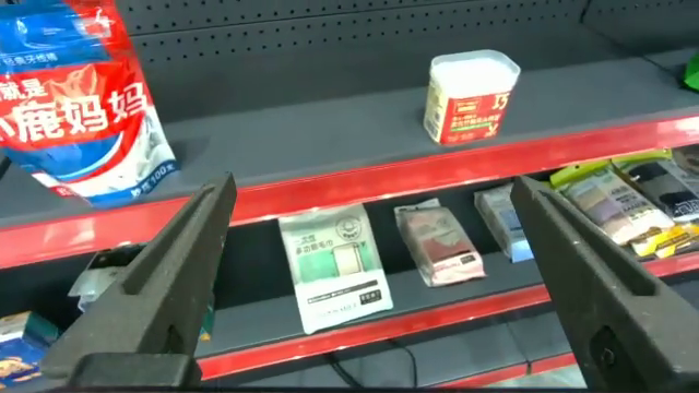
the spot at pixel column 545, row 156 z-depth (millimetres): 430
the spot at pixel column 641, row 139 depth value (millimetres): 451
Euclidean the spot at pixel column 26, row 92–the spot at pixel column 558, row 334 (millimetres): 1265
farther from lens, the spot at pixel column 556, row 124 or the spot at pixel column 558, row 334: spot at pixel column 558, row 334
